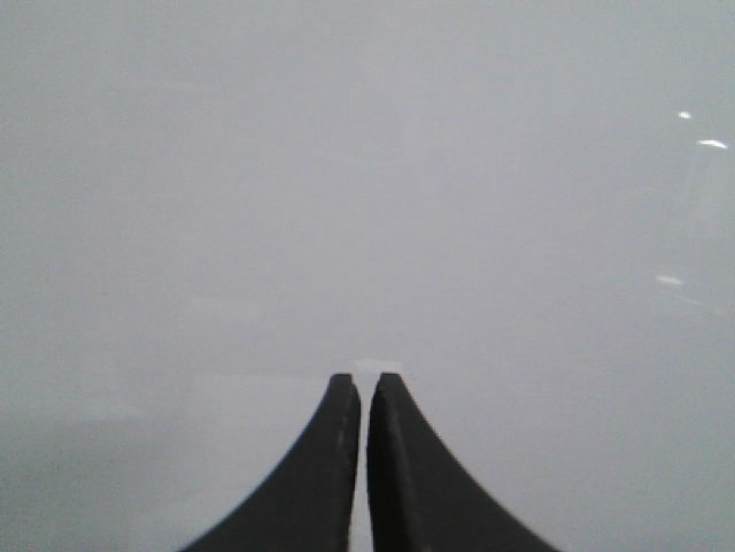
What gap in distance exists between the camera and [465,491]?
0.244 feet

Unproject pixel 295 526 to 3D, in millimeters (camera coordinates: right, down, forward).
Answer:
(-8, 31, 64)

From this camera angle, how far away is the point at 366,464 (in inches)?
4.18

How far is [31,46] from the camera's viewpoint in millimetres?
241

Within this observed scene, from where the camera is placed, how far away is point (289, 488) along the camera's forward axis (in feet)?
0.238

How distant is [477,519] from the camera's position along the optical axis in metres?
0.068

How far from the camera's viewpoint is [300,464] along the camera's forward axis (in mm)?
78

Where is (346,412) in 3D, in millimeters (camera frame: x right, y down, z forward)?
(-4, 26, 94)

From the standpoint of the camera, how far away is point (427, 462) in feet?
0.264

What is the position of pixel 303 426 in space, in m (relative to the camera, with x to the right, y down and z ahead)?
(-0.030, 0.082, 0.269)

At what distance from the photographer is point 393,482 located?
0.079m

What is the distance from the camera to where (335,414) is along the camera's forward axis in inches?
3.65
